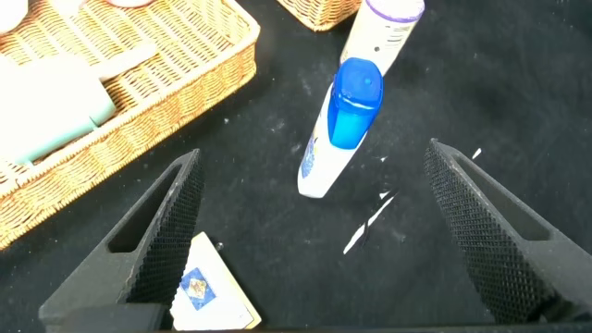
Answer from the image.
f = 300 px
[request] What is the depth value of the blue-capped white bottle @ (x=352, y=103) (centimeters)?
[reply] 18.8 cm
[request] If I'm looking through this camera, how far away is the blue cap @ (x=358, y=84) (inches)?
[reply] 7.6 in
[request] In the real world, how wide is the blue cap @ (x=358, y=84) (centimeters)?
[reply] 3.1 cm
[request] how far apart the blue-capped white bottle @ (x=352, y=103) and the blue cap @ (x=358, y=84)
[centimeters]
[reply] 1.5 cm
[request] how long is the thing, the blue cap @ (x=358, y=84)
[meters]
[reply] 0.060 m
